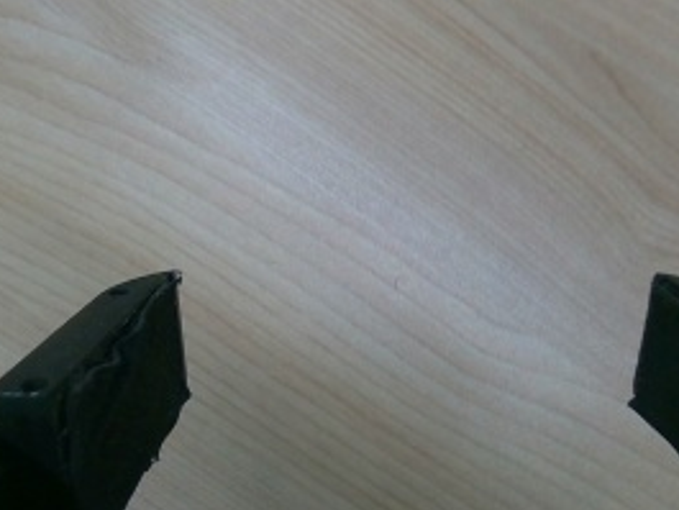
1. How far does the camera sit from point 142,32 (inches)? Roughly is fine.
8 in
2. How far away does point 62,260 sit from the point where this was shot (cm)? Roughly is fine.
19 cm
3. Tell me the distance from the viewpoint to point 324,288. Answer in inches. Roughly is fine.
7 in
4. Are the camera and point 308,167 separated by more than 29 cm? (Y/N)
N
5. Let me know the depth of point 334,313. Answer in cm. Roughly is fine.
18 cm
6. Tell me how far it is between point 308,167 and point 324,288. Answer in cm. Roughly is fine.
4 cm
